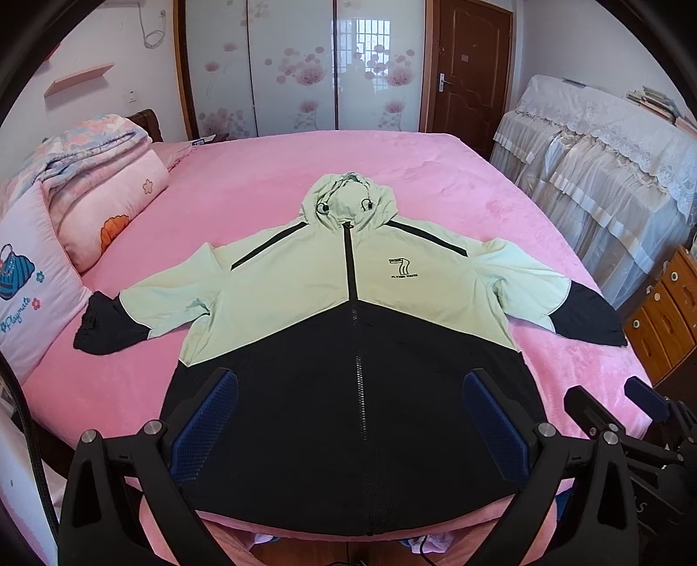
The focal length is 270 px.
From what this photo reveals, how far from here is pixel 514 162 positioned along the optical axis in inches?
54.61

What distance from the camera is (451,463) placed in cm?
26.6

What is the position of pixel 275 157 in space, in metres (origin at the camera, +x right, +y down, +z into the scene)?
(-0.316, -0.613, 1.053)

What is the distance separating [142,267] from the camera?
1.800ft

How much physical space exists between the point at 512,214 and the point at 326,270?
59.8 centimetres

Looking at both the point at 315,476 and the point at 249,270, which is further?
the point at 249,270

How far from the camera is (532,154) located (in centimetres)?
115.9

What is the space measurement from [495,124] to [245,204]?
2905 millimetres

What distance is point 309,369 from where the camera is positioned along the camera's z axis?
359mm

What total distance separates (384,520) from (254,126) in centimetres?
257.3

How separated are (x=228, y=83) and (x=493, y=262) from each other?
8.045ft

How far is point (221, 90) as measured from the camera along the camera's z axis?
163.4 cm

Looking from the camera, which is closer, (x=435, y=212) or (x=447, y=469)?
(x=447, y=469)

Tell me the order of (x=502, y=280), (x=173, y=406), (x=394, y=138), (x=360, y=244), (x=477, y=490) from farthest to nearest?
(x=394, y=138) → (x=360, y=244) → (x=502, y=280) → (x=173, y=406) → (x=477, y=490)

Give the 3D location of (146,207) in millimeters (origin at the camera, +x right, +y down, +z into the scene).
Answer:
(-802, -355, 811)

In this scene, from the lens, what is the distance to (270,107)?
70.56 inches

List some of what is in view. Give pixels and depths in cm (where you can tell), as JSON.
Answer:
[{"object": "door", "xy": [475, 74]}, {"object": "sliding wardrobe", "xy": [301, 65]}, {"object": "pink bed", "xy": [262, 183], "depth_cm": 85.0}, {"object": "hooded jacket", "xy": [349, 314], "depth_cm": 42.9}]

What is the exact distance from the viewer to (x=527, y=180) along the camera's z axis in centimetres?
123.7
